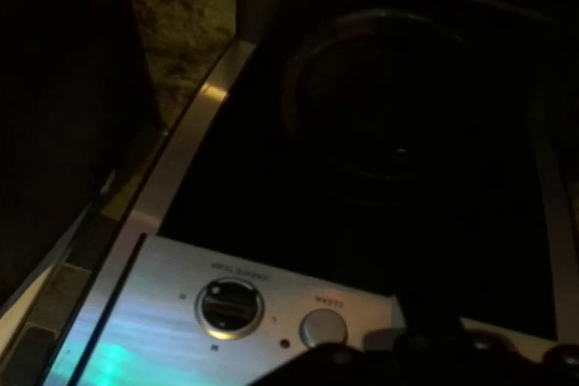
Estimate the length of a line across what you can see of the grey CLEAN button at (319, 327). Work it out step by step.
True span ~ 1.5 cm
Edges: (298, 330), (346, 324)
Span in pixels = sqrt((346 - 298)**2 + (330 - 324)**2) = 48 px
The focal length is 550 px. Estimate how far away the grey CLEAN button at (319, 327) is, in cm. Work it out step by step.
Distance = focal length * true span / span in pixels = 550 * 1.5 / 48 = 17.2 cm
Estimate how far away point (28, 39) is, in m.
0.310
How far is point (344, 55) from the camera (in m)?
0.321
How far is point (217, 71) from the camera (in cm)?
29.0
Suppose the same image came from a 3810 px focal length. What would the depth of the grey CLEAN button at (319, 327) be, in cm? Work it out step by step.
Distance = focal length * true span / span in pixels = 3810 * 1.5 / 48 = 119.1 cm
